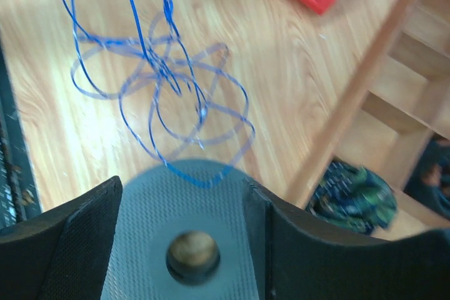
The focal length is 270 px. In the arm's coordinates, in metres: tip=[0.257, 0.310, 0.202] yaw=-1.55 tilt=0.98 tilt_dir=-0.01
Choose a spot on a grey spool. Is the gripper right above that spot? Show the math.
Grey spool: at (169, 207)
Where the gripper would land: (181, 181)
Gap right in the image ~ -0.013 m
Gap up in the image ~ -0.027 m
Image right, in the arm's axes = (cos(yaw), sin(yaw)) = (cos(-1.55), sin(-1.55)) = (0.021, -1.000)
Image up, in the arm's axes = (-sin(yaw), cos(yaw)) = (1.000, 0.021)
Move = gap right * image right + gap up * image up = -0.013 * (0.021, -1.000) + (-0.027) * (1.000, 0.021) = (-0.027, 0.012) m
Goal = tip + move = (0.257, 0.310) + (-0.027, 0.012) = (0.230, 0.322) m
Length of the move = sqrt((-0.027)**2 + 0.012**2) = 0.030 m
Lined up (within 0.02 m)? 0.030 >= 0.02, so no
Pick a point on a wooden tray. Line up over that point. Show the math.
Wooden tray: at (402, 73)
Where the gripper would land: (181, 181)
Gap right in the image ~ 0.292 m
Gap up in the image ~ 0.142 m
Image right, in the arm's axes = (cos(yaw), sin(yaw)) = (cos(-1.55), sin(-1.55)) = (0.021, -1.000)
Image up, in the arm's axes = (-sin(yaw), cos(yaw)) = (1.000, 0.021)
Move = gap right * image right + gap up * image up = 0.292 * (0.021, -1.000) + 0.142 * (1.000, 0.021) = (0.148, -0.289) m
Goal = tip + move = (0.257, 0.310) + (0.148, -0.289) = (0.405, 0.021) m
Length of the move = sqrt(0.148**2 + (-0.289)**2) = 0.325 m
Lined up before the move (within 0.02 m)? 0.325 >= 0.02, so no
